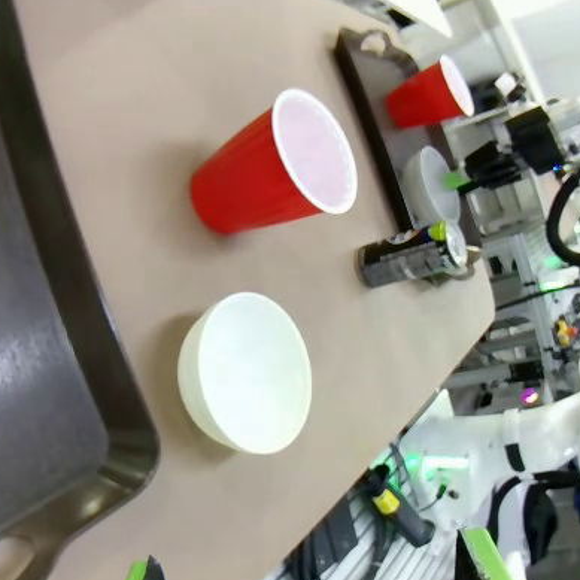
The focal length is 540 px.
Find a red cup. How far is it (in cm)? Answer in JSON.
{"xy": [266, 167], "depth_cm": 35.1}
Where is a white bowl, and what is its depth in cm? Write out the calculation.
Position in the image: (246, 373)
Opposite edges: (243, 292), (243, 452)
Apparent size = 452 − 292 = 160 px
Actual size ≈ 10.9 cm
Distance = focal length × actual size / apparent size = 540 × 10.9 / 160 = 36.8 cm
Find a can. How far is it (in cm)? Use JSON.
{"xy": [415, 257], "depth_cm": 54.7}
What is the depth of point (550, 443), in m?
0.80
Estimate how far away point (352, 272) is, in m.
0.59
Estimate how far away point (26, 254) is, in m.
0.29
